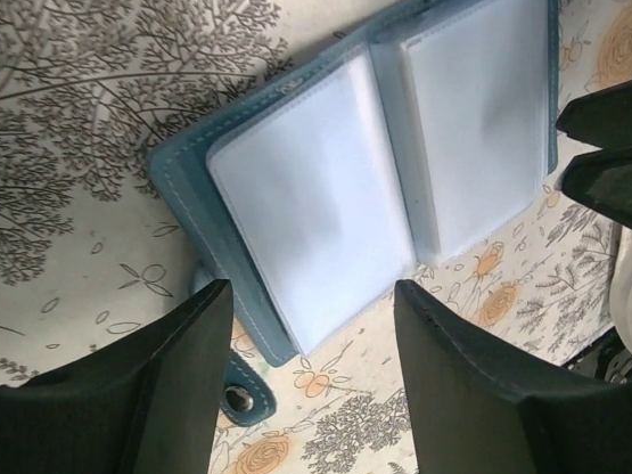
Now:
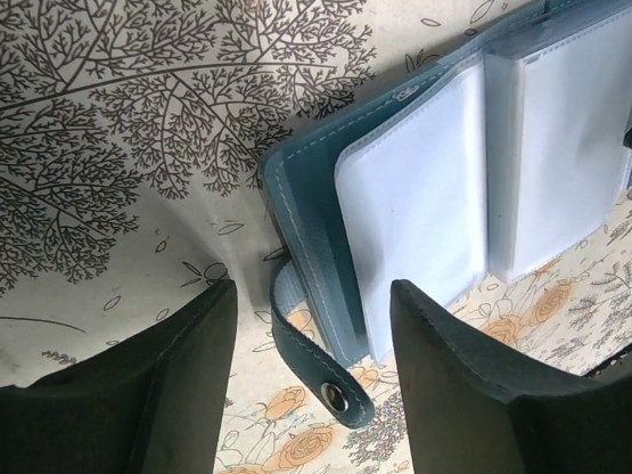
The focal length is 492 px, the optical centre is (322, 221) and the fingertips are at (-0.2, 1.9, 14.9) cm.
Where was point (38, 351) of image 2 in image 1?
out of view
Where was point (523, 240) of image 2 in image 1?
[445, 224]
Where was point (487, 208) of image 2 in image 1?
[402, 194]
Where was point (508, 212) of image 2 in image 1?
[424, 197]
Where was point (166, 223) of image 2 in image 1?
[101, 225]
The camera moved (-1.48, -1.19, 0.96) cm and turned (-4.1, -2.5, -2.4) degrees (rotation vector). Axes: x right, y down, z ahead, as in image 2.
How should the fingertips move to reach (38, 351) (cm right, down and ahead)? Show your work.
Same point in image 1: out of view, so can't triangulate
Estimated depth ≈ 13.2 cm
Right of the camera = (x - centre x) * depth / focal length = (38 - 322) * 13.2 / 492 = -7.6 cm
Down from the camera = (y - centre y) * depth / focal length = (351 - 221) * 13.2 / 492 = 3.5 cm
Offset = (right, down, depth) - fingertips = (-7.6, 3.5, 13.2) - (-0.2, 1.9, 14.9) = (-7.4, 1.6, -1.7) cm
Would the fingertips close on that exact spot? no
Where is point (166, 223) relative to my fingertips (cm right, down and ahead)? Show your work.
Same point in image 1: (101, 225)
Lens distortion: small
Without the rotation = (101, 225) rotated by (4.1, 2.5, 2.4) degrees = (127, 181)
Disparity in y = 181 - 223 = -42 px
Pixels from centre = 181 - 221 = -40 px
Depth = (focal length * move down - pixels from centre * move ahead) / disparity = (492 * (-1.19) - (-40) * 0.96) / (-42) = (-585.48 - (-38.4)) / (-42) = -547.08 / (-42) = 13.0 cm
Right of the camera = (x - centre x) * depth / focal length = (166 - 322) * 13.0 / 492 = -4.1 cm
Down from the camera = (y - centre y) * depth / focal length = (223 - 221) * 13.0 / 492 = 0.1 cm
Offset = (right, down, depth) - fingertips = (-4.1, 0.1, 13.0) - (-0.2, 1.9, 14.9) = (-3.9, -1.8, -1.9) cm
Would the fingertips close on that exact spot? no
